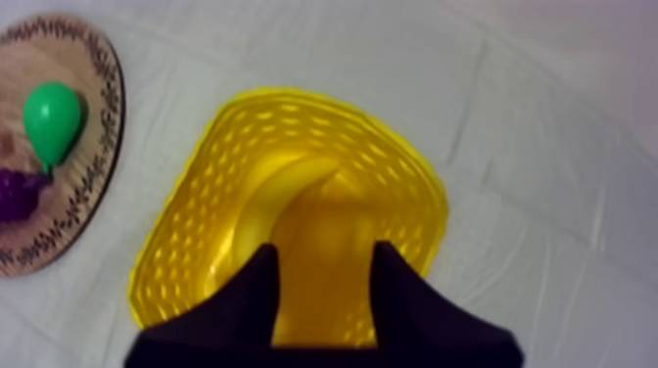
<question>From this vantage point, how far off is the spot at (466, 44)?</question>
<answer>41.2cm</answer>
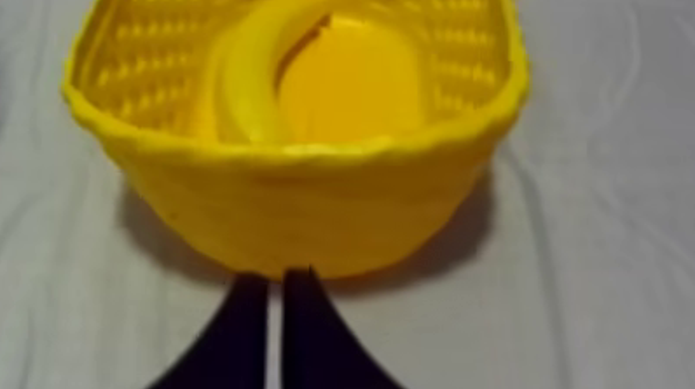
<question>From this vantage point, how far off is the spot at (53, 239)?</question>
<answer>31.4cm</answer>
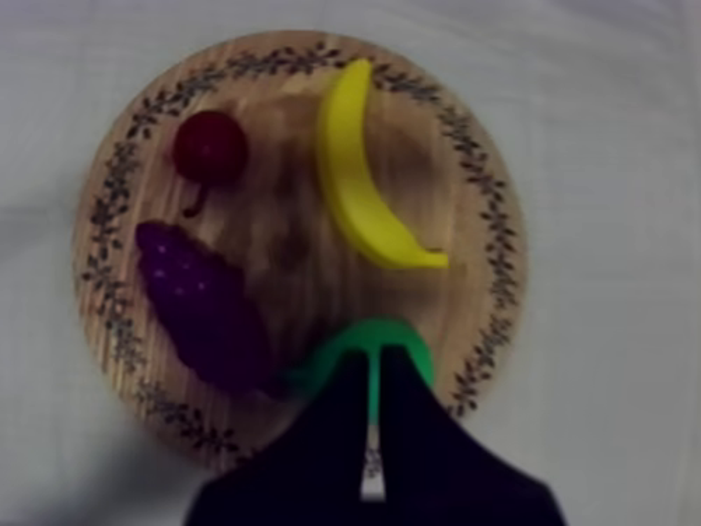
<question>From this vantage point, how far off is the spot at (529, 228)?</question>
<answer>38.5cm</answer>
